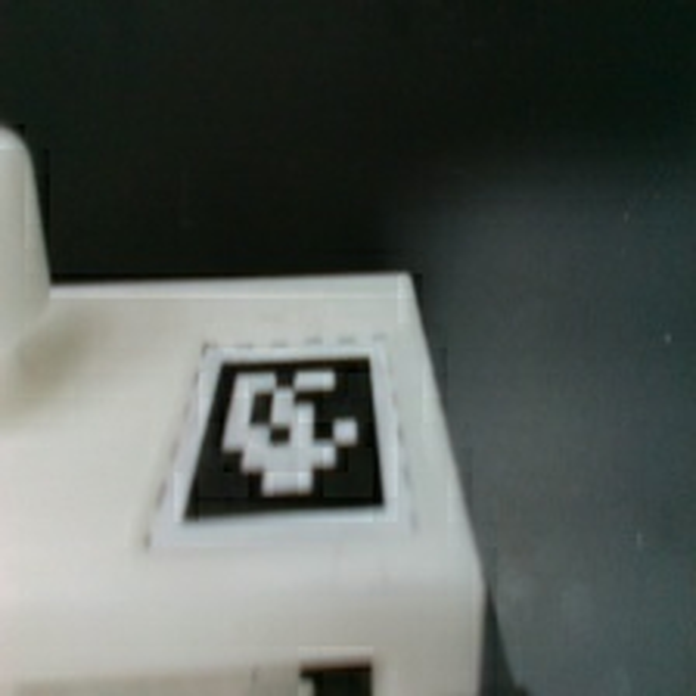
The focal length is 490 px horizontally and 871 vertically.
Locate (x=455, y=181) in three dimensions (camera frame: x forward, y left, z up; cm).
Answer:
(9.8, -2.0, 1.8)

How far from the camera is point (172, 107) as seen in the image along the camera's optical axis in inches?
3.73

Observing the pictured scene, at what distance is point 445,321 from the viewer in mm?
104

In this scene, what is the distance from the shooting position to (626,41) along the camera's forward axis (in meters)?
0.09

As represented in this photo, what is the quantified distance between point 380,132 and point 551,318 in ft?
0.14

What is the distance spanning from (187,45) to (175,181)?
0.01 m

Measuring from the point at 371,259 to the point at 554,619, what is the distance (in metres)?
0.07

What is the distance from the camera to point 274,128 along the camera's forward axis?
96mm

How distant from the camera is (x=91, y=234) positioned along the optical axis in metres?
0.10

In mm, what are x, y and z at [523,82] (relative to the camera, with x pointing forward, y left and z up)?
(94, -32, 28)

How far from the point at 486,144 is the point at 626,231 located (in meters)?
0.03

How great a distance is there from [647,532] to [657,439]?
0.045ft

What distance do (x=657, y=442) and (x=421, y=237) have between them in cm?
6.0

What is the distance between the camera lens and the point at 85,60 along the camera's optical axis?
3.67 inches

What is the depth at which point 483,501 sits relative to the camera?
0.370ft

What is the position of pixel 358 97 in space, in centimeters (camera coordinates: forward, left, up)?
(9.4, -0.1, 2.6)

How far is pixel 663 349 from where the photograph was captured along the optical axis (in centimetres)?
10.5

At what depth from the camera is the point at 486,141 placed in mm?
96
